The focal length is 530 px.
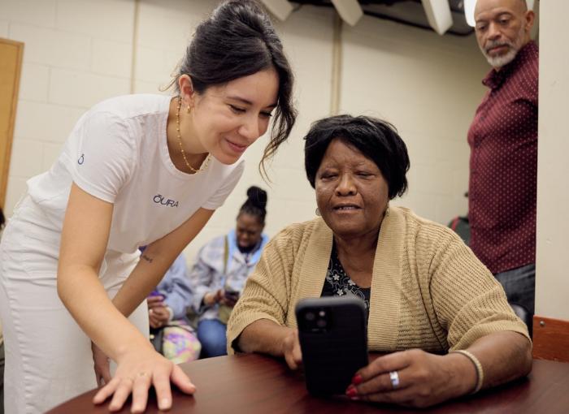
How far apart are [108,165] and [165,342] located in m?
1.85

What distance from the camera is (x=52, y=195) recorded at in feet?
4.21

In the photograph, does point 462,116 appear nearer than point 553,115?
No

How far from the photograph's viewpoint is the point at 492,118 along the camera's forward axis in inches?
76.0

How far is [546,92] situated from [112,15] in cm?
270

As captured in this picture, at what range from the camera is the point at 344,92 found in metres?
3.86

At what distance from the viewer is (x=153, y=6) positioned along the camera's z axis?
338 centimetres

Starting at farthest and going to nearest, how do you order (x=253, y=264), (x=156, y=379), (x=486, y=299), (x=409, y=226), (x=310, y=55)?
(x=310, y=55) > (x=253, y=264) > (x=409, y=226) > (x=486, y=299) > (x=156, y=379)

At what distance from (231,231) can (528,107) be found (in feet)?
6.45

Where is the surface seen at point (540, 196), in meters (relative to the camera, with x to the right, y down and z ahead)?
(0.70, -0.03, 1.46)

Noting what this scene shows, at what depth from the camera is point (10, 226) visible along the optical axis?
1354 mm

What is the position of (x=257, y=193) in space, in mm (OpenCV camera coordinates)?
(-160, -79, 3117)

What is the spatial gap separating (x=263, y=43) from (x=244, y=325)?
2.09 feet

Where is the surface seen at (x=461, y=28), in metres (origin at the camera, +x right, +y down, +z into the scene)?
(1.38, -1.40, 4.14)

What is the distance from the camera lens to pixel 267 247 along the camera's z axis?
141 cm

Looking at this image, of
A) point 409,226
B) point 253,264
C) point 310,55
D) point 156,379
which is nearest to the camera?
point 156,379

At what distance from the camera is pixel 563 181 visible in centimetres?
140

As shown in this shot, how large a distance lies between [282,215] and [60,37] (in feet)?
5.87

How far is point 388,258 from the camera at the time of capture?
49.8 inches

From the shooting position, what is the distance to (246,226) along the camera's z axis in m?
3.21

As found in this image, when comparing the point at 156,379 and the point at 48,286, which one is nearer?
the point at 156,379

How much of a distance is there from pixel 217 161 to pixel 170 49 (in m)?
2.30
